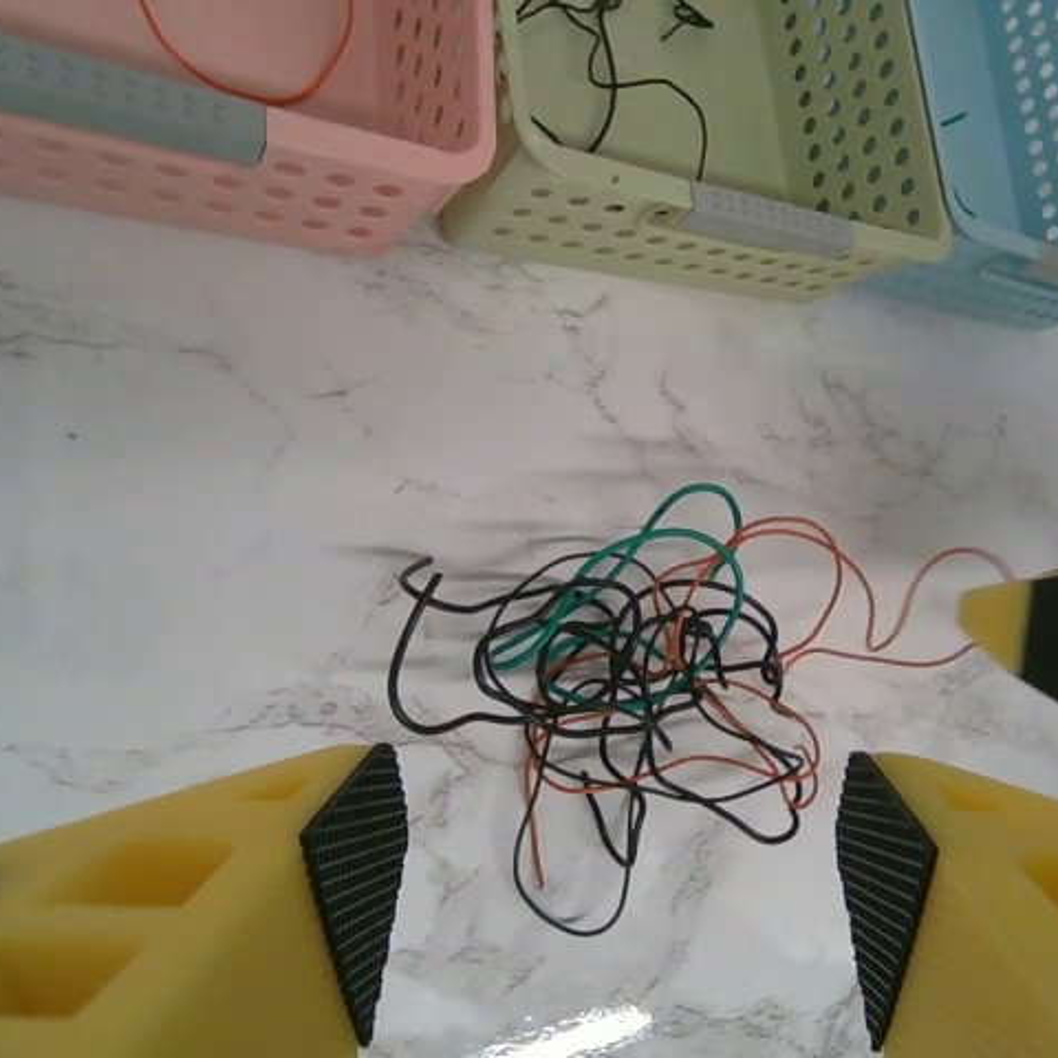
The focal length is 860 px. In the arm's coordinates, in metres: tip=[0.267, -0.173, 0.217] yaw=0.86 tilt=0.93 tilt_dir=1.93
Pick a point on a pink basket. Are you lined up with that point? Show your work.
Pink basket: pixel (371, 155)
Where the gripper would land if it went straight down: (268, 769)
Error right in the picture: about -0.007 m, after correcting for the viewing angle (in raw pixels, the point is right of the landing spot)
Error up in the picture: about 0.161 m
Picture right, in the arm's axes = (cos(yaw), sin(yaw)) = (cos(0.86), sin(0.86)) = (0.652, 0.758)
Picture up, in the arm's axes = (-sin(yaw), cos(yaw)) = (-0.758, 0.652)
Move = error right * picture right + error up * picture up = -0.007 * (0.652, 0.758) + 0.161 * (-0.758, 0.652) = (-0.127, 0.100) m
Target = tip + move = (0.267, -0.173) + (-0.127, 0.100) = (0.140, -0.073) m
Length of the move = sqrt((-0.127)^2 + 0.100^2) = 0.162 m
Lined up (within 0.02 m)? 0.162 >= 0.02, so no
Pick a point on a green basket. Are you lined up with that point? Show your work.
Green basket: pixel (792, 214)
Where the gripper would land if it went straight down: (268, 769)
Error right in the picture: about 0.144 m
Error up in the picture: about 0.198 m
Picture right, in the arm's axes = (cos(yaw), sin(yaw)) = (cos(0.86), sin(0.86)) = (0.652, 0.758)
Picture up, in the arm's axes = (-sin(yaw), cos(yaw)) = (-0.758, 0.652)
Move = error right * picture right + error up * picture up = 0.144 * (0.652, 0.758) + 0.198 * (-0.758, 0.652) = (-0.056, 0.238) m
Target = tip + move = (0.267, -0.173) + (-0.056, 0.238) = (0.211, 0.065) m
Length of the move = sqrt((-0.056)^2 + 0.238^2) = 0.244 m
Lined up (within 0.02 m)? 0.244 >= 0.02, so no
